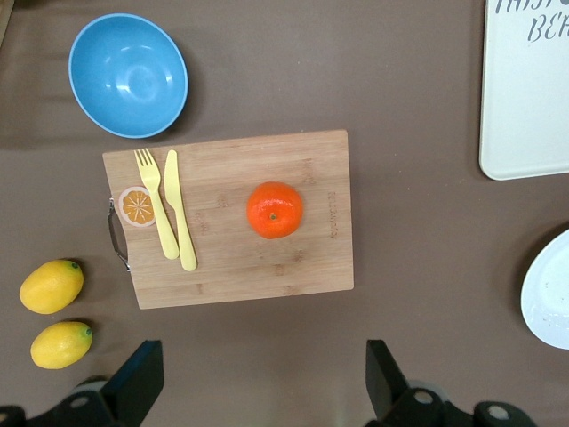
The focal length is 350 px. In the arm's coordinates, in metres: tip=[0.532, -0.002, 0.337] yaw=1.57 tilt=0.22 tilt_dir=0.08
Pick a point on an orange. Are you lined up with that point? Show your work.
Orange: at (276, 204)
Going straight down, the gripper lands at: (274, 199)
Offset right in the image ≈ 0.003 m
Offset up in the image ≈ -0.006 m
Image right, in the arm's axes = (cos(yaw), sin(yaw)) = (cos(1.57), sin(1.57)) = (0.001, 1.000)
Image up, in the arm's axes = (-sin(yaw), cos(yaw)) = (-1.000, 0.001)
Move = offset right × image right + offset up × image up = 0.003 × (0.001, 1.000) + (-0.006) × (-1.000, 0.001) = (0.006, 0.003) m
New position = tip + move = (0.532, -0.002) + (0.006, 0.003) = (0.538, 0.001) m
Length of the move = √(0.006² + 0.003²) = 0.007 m
Lined up (within 0.02 m)? 0.007 < 0.02, so yes
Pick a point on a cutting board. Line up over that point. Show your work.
Cutting board: at (242, 266)
Going straight down, the gripper lands at: (274, 199)
Offset right in the image ≈ -0.051 m
Offset up in the image ≈ -0.114 m
Image right, in the arm's axes = (cos(yaw), sin(yaw)) = (cos(1.57), sin(1.57)) = (0.001, 1.000)
Image up, in the arm's axes = (-sin(yaw), cos(yaw)) = (-1.000, 0.001)
Move = offset right × image right + offset up × image up = -0.051 × (0.001, 1.000) + (-0.114) × (-1.000, 0.001) = (0.114, -0.051) m
New position = tip + move = (0.532, -0.002) + (0.114, -0.051) = (0.646, -0.053) m
Length of the move = √(0.114² + (-0.051)²) = 0.125 m
Lined up before the move (within 0.02 m)? 0.125 ≥ 0.02, so no
